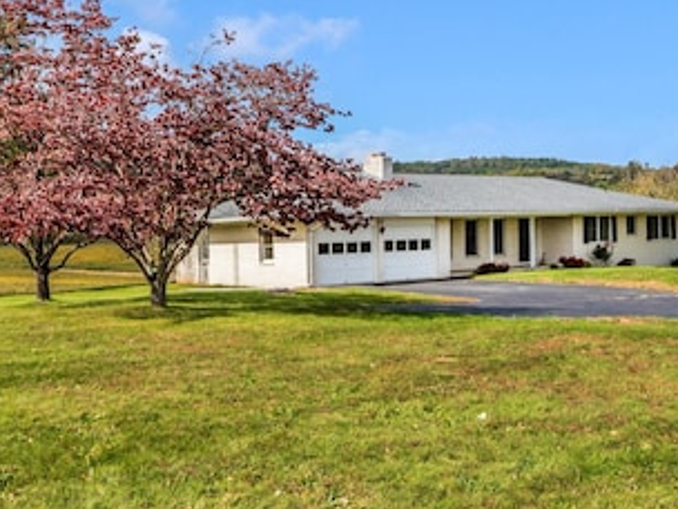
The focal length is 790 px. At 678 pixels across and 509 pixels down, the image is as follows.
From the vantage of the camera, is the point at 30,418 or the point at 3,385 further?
the point at 3,385

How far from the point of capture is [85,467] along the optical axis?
19.8 ft

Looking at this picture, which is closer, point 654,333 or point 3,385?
point 3,385

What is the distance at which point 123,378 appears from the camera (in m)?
9.33

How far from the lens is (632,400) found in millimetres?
8644

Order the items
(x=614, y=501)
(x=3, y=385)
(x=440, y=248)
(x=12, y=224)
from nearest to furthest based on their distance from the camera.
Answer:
(x=614, y=501) < (x=3, y=385) < (x=12, y=224) < (x=440, y=248)

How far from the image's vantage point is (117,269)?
151 feet

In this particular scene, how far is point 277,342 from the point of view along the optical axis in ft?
40.2

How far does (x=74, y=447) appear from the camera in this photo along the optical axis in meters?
6.51

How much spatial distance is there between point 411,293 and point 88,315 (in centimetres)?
1010

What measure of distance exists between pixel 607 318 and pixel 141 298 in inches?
454

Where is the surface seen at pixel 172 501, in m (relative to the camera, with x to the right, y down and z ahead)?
(-1.15, 1.70, 5.38)

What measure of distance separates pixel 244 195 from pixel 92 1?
8.29m

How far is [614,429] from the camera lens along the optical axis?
24.5 ft

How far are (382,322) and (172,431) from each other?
822 centimetres

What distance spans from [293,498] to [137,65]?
12376mm

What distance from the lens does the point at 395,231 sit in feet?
96.9

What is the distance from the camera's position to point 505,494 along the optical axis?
223 inches

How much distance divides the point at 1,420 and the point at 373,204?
22391 mm

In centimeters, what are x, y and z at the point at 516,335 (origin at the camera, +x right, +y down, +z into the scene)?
(285, 132, 1292)

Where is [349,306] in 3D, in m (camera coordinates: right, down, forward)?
(0.20, 1.20, 18.03)

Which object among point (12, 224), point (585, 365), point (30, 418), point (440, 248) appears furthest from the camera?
point (440, 248)

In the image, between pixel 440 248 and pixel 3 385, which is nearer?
pixel 3 385
